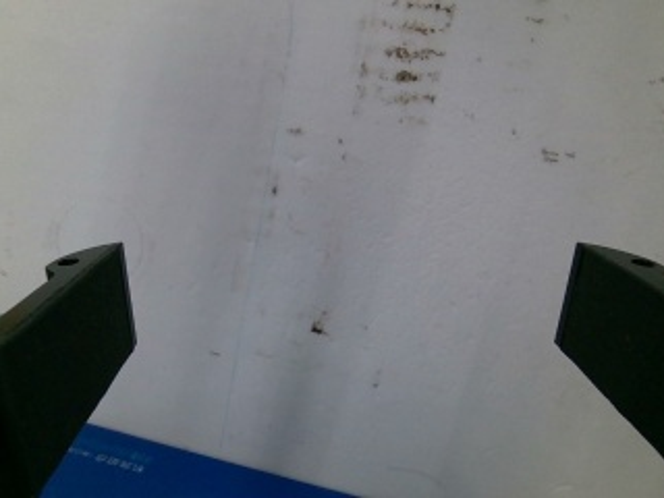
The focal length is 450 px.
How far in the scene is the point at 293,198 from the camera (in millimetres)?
232

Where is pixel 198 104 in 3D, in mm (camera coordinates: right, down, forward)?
(-70, -75, 229)

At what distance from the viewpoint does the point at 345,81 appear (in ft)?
0.742

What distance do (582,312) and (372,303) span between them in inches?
5.68

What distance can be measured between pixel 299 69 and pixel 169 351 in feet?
0.541

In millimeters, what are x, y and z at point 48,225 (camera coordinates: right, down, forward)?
(-156, -13, 238)

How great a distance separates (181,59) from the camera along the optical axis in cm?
22.8

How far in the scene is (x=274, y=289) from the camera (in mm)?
237

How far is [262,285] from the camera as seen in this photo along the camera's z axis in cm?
23.7

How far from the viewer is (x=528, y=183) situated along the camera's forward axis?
0.749 ft

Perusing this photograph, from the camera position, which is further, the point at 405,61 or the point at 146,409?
the point at 146,409

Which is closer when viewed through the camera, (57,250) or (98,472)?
(98,472)

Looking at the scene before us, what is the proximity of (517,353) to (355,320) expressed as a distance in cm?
8.4

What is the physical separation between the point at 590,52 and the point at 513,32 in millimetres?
38

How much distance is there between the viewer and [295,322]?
238mm

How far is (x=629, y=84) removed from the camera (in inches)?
8.78
